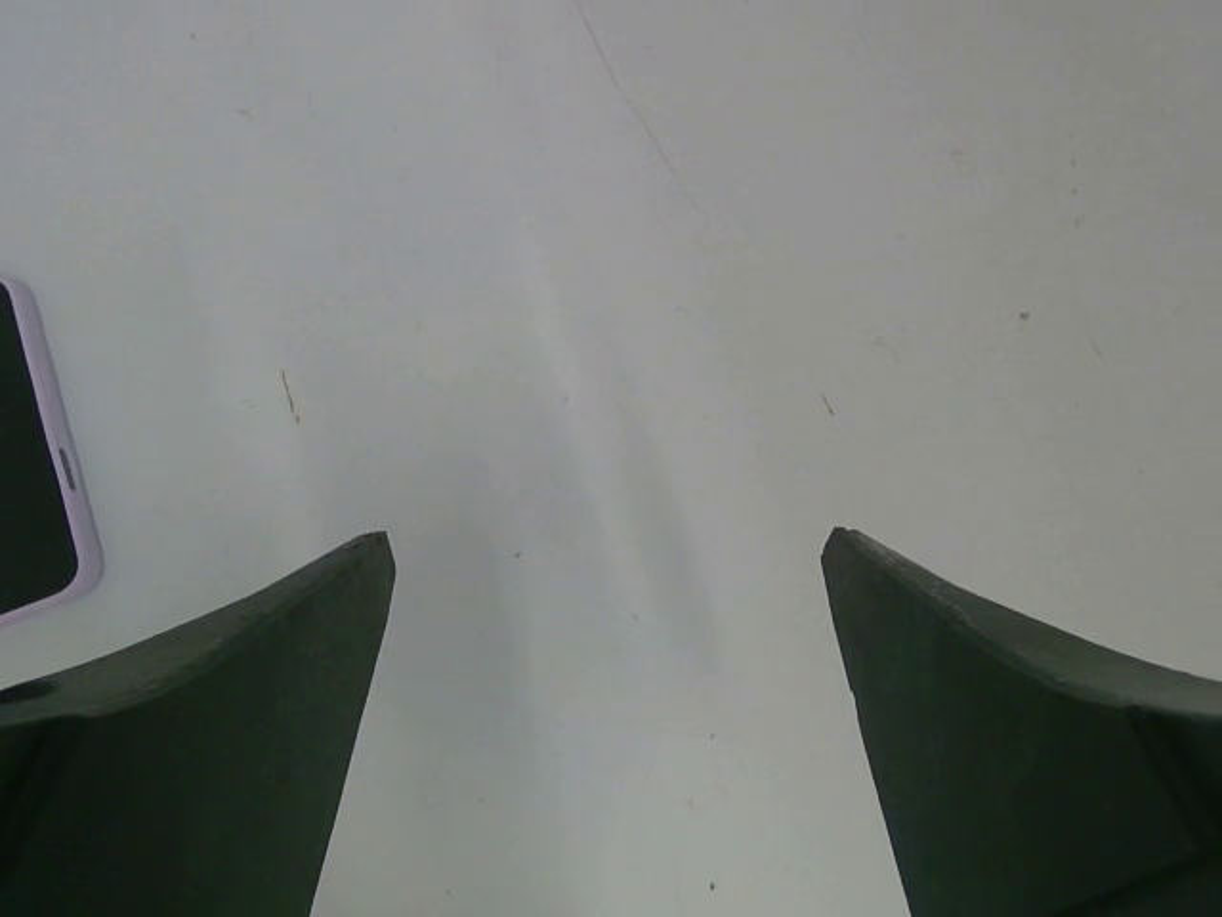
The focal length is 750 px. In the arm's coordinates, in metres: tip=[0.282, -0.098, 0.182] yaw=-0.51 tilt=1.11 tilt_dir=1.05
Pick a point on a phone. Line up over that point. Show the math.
Phone: at (48, 535)
Going straight down, the gripper lands at: (608, 598)
Gap right in the image ≈ -0.231 m
Gap up in the image ≈ 0.026 m
Image right, in the arm's axes = (cos(yaw), sin(yaw)) = (cos(-0.51), sin(-0.51)) = (0.873, -0.488)
Image up, in the arm's axes = (-sin(yaw), cos(yaw)) = (0.488, 0.873)
Move = gap right × image right + gap up × image up = -0.231 × (0.873, -0.488) + 0.026 × (0.488, 0.873) = (-0.189, 0.135) m
New position = tip + move = (0.282, -0.098) + (-0.189, 0.135) = (0.093, 0.037) m
Distance to move = √((-0.189)² + 0.135²) = 0.232 m
Already lined up (within 0.02 m)? 0.232 ≥ 0.02, so no
